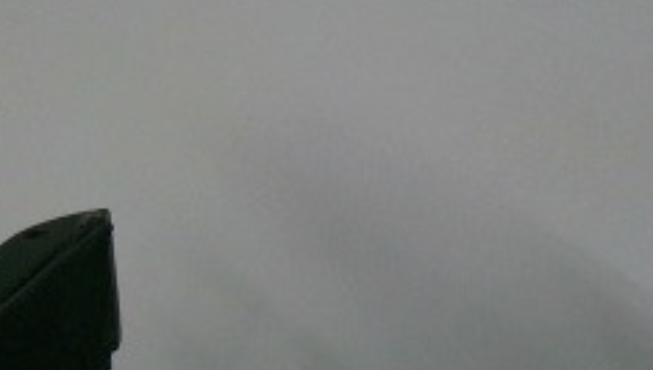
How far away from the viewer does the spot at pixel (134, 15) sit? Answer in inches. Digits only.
8.8
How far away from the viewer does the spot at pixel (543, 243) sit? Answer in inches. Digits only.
6.1
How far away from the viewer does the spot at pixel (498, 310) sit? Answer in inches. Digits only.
5.7
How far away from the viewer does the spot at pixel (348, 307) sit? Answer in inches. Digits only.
5.8
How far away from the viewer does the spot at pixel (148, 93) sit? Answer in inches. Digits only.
7.8
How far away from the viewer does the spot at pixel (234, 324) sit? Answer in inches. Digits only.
5.8
